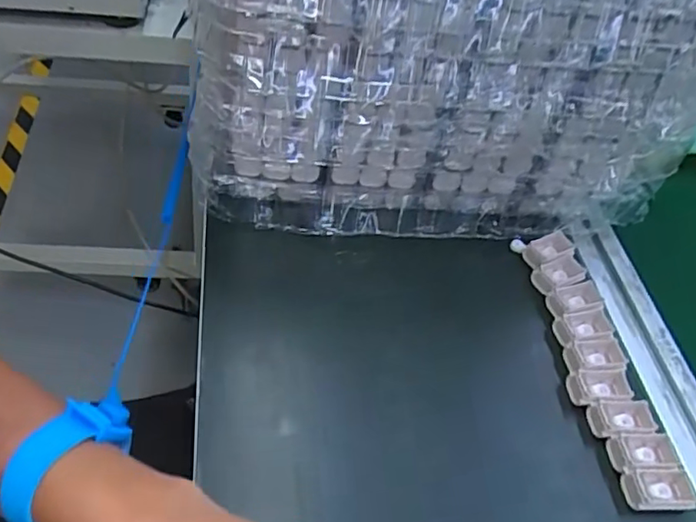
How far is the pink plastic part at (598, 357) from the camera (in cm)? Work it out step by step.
Edge pixels: (563, 358), (622, 352)
Real span ~ 4.0 cm
Span in the image = sqrt((622 - 563)**2 + (358 - 352)**2) = 59 px
Focal length ~ 580 px
Distance from the camera = focal length * real span / span in the image = 580 * 4.0 / 59 = 39.3 cm
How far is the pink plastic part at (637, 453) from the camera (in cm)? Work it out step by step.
Edge pixels: (607, 454), (673, 448)
Real span ~ 4.0 cm
Span in the image = sqrt((673 - 607)**2 + (454 - 448)**2) = 66 px
Distance from the camera = focal length * real span / span in the image = 580 * 4.0 / 66 = 35.2 cm
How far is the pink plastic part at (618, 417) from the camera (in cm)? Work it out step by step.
Edge pixels: (587, 422), (652, 414)
Real span ~ 4.1 cm
Span in the image = sqrt((652 - 587)**2 + (422 - 414)**2) = 65 px
Distance from the camera = focal length * real span / span in the image = 580 * 4.1 / 65 = 36.6 cm
